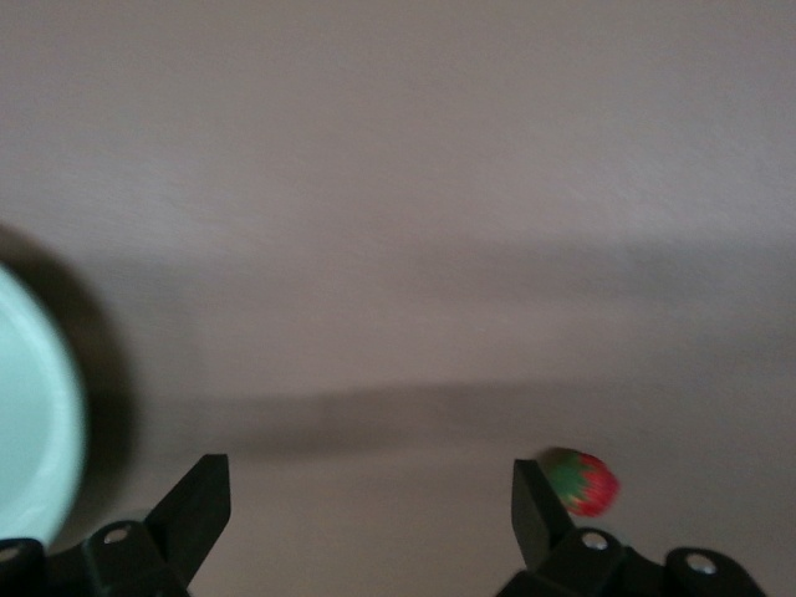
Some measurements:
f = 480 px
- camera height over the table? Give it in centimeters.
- It's 24.1 cm up.
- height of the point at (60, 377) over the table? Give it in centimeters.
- It's 2.5 cm up.
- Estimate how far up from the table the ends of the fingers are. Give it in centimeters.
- The drop is 8.6 cm.
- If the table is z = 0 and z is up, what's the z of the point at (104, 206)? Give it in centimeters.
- Its height is 0.0 cm.
